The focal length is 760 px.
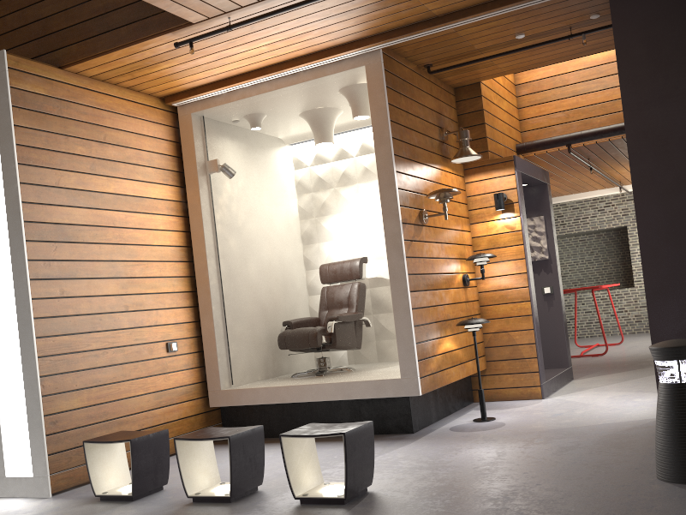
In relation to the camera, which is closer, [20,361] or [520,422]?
[20,361]

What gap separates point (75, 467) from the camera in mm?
5369

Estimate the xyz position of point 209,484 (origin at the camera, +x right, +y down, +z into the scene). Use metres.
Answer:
(-0.83, 1.41, 4.66)

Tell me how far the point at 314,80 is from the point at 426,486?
11.3 ft

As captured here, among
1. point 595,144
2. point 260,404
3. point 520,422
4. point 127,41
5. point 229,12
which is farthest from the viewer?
point 595,144

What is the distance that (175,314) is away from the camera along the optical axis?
650cm

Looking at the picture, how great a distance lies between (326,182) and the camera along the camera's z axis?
317 inches

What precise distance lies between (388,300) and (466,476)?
347 centimetres

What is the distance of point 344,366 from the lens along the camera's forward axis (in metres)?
7.34

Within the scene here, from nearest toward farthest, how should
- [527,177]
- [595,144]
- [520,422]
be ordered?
[520,422] → [527,177] → [595,144]

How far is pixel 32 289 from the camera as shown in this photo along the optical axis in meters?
5.25

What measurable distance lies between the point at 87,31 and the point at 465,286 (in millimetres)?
3804

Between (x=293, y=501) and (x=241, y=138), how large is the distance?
164 inches

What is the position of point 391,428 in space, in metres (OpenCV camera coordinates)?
(0.39, 1.38, 6.06)

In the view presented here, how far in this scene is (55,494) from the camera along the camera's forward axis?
523cm

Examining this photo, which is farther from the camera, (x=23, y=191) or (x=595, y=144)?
(x=595, y=144)

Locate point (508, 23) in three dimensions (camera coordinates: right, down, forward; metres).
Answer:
(1.26, -1.78, 5.84)

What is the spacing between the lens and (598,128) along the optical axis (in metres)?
7.88

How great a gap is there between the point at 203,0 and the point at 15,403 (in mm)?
3000

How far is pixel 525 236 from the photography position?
23.4ft

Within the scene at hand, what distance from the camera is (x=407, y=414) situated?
5997 millimetres

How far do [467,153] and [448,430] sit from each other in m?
2.45

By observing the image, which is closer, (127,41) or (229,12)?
(229,12)
